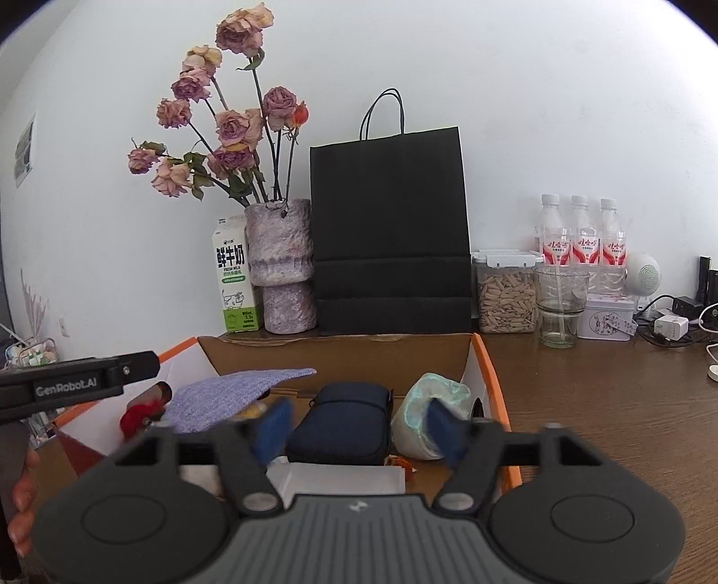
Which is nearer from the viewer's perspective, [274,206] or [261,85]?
[274,206]

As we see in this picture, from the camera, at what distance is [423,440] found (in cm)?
21.9

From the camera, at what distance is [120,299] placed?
88.1 cm

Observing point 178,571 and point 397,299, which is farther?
point 397,299

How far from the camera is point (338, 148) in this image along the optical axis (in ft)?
1.63

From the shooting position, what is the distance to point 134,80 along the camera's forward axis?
2.112ft

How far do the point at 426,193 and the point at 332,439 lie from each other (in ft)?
1.27

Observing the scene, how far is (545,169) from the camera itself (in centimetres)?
49.0

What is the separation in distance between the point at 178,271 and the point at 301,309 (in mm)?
418

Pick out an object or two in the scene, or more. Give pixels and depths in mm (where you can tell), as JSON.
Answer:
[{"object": "pale crumpled bag", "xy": [413, 425], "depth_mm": 223}, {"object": "tin", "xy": [606, 316], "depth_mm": 414}, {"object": "lilac knitted cloth", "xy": [224, 395], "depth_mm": 233}, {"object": "glass", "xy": [560, 305]}, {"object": "dark blue pouch", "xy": [345, 422], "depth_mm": 239}]

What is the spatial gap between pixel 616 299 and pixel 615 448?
0.31 metres

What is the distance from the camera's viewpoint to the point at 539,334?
1.499 ft

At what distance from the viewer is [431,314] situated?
51.4 cm

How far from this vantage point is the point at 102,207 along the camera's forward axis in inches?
31.70

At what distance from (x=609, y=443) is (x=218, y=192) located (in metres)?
0.82

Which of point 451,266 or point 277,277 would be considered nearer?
point 451,266

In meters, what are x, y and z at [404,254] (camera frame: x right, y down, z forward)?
(0.068, -0.108, 0.503)

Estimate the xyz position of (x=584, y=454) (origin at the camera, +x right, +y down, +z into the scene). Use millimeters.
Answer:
(59, 34, 69)
